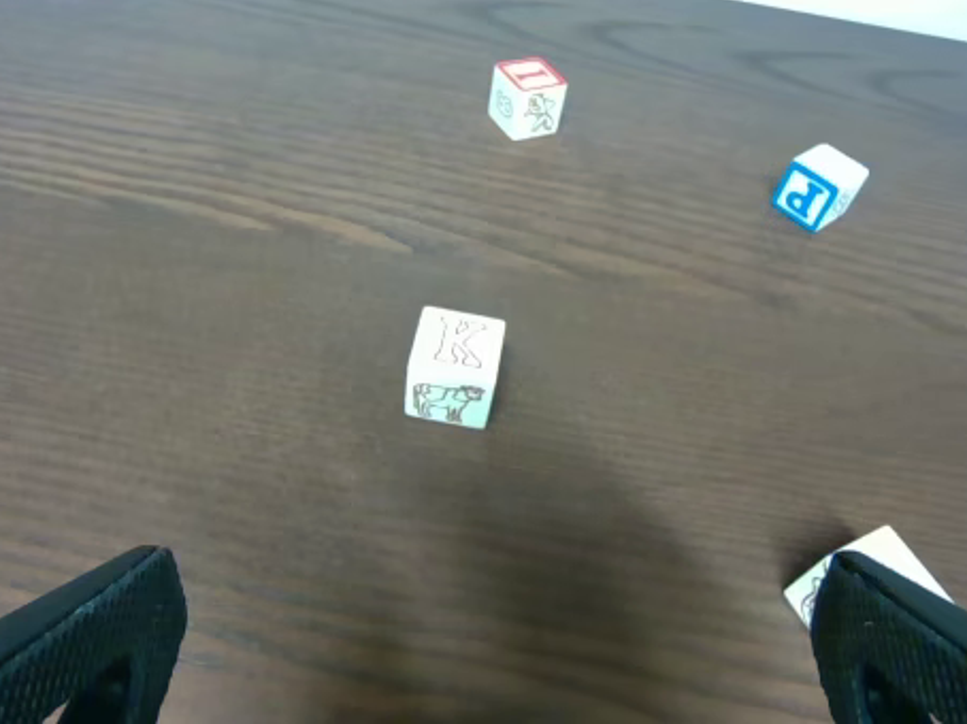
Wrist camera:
Q1. Left or right: which lateral move takes the gripper toward the cube located at (527, 94)?
A1. right

Q2. Going from the block located at (456, 343) to the cube located at (527, 94), what are the camera-frame left/right, up/down and forward/back distances? (Unit: mm) Roughly is fine. Count right and down and forward as positive.
A2. [30, -128, 117]

